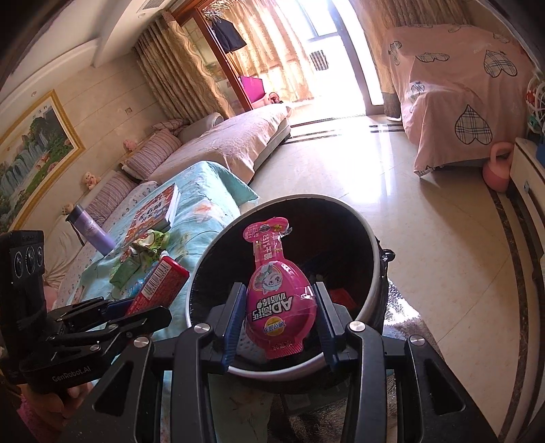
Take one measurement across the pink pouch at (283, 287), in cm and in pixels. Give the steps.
Real size ≈ 3.6 cm
Edge pixels: (247, 289), (311, 287)
Apparent size = √((311 − 247)² + (289 − 287)²) = 64 px
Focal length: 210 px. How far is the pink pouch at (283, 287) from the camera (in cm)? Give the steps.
Depth = focal length × real size ÷ apparent size = 210 × 3.6 ÷ 64 = 11.8 cm
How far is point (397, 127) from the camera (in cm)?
132.7
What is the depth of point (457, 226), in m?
0.604
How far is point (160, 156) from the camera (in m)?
1.970
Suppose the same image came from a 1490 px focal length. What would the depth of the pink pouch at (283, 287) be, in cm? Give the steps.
Depth = focal length × real size ÷ apparent size = 1490 × 3.6 ÷ 64 = 83.8 cm
